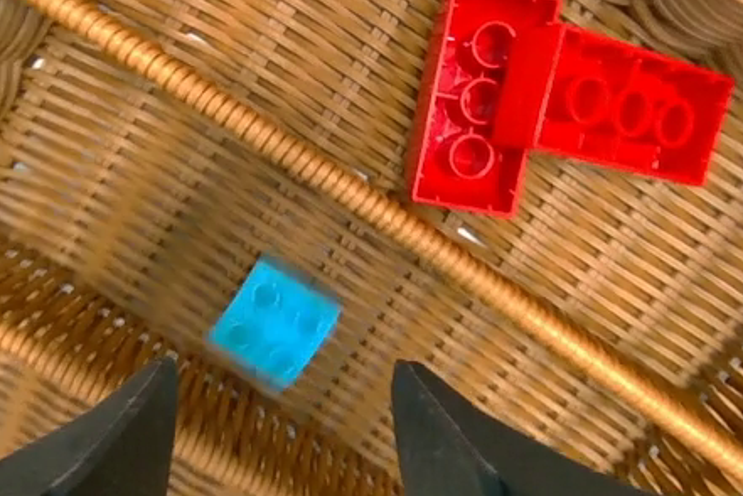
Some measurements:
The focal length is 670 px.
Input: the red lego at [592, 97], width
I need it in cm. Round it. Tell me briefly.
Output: The red lego at [592, 97] is roughly 3 cm across.
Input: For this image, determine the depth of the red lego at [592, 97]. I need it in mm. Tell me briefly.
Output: From where the picture was taken, the red lego at [592, 97] is about 177 mm away.
